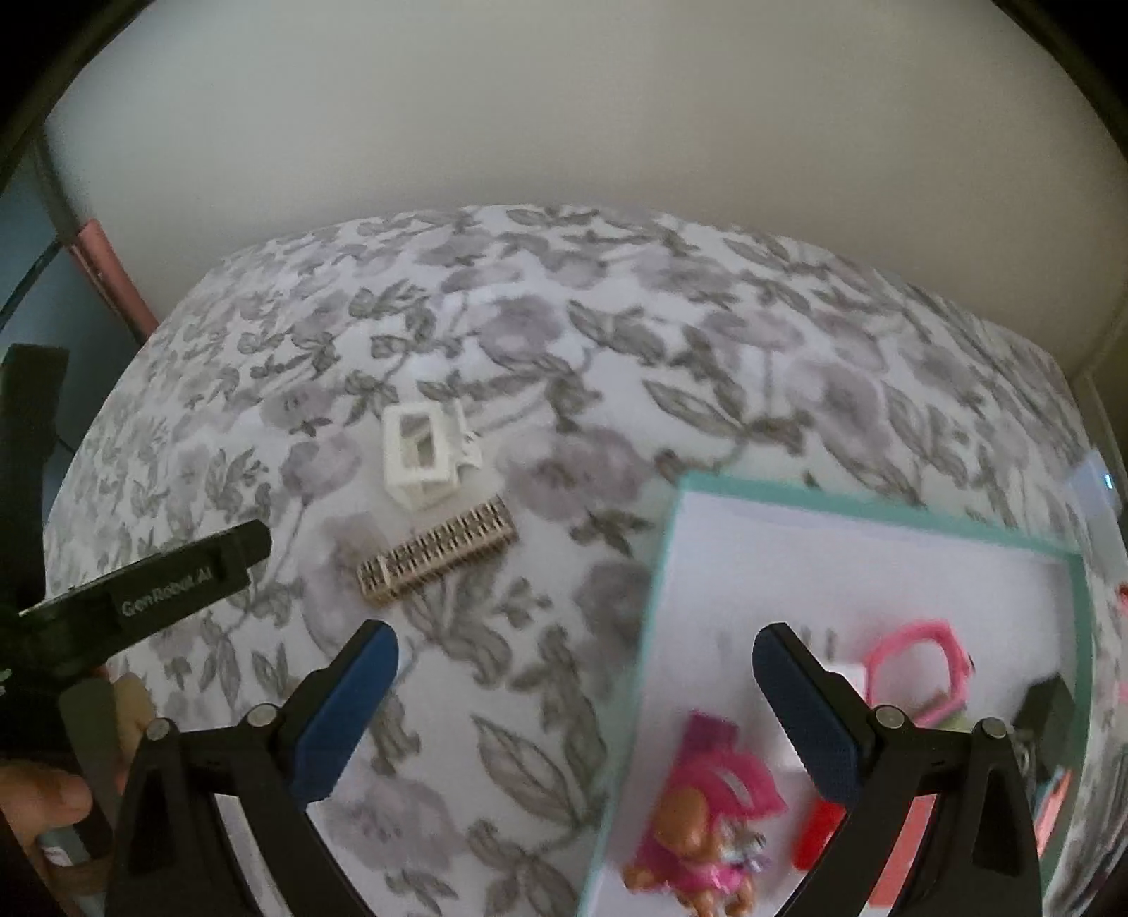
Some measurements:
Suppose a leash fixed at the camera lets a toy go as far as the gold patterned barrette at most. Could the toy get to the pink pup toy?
yes
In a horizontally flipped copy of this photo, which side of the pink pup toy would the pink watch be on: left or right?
left
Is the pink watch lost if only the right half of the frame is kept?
no
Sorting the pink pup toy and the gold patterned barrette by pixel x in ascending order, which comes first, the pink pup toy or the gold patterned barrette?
the gold patterned barrette
